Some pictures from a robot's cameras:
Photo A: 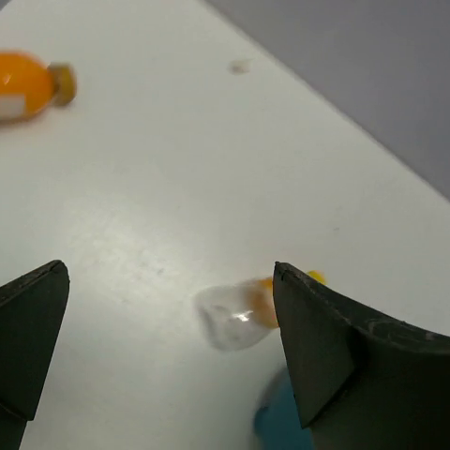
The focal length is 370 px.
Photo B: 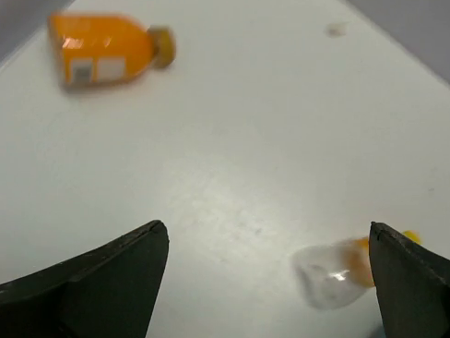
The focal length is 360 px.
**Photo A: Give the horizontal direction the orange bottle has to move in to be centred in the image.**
right

